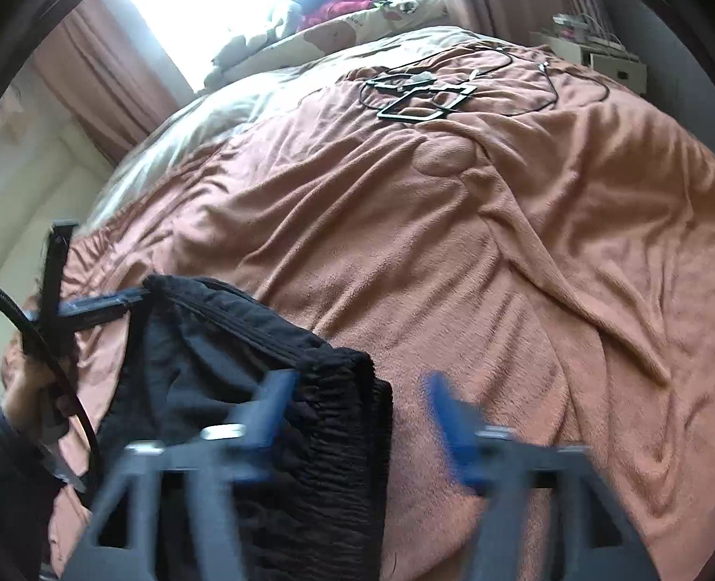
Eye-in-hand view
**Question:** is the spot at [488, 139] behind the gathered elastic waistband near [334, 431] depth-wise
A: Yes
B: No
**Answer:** A

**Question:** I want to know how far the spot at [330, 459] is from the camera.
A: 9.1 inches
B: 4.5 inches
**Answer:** B

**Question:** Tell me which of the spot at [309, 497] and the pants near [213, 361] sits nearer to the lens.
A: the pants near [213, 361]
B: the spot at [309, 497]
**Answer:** B

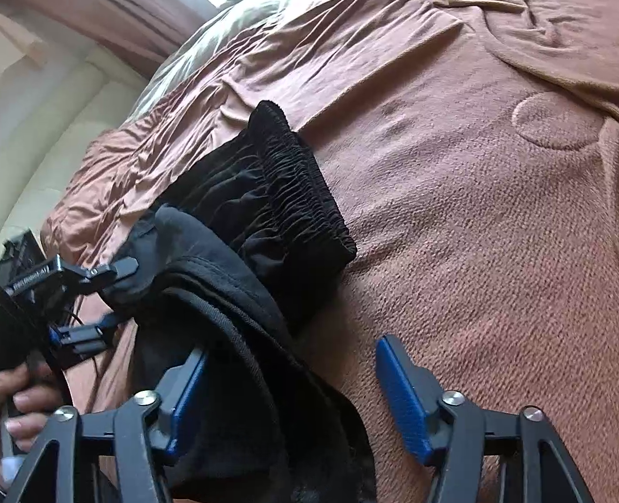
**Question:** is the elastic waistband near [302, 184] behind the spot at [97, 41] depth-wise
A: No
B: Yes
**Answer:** A

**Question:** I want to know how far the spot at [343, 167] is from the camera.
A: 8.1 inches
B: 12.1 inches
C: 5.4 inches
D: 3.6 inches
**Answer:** A

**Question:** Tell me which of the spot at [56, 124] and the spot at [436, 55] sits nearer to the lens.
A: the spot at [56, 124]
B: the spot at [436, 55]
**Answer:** B

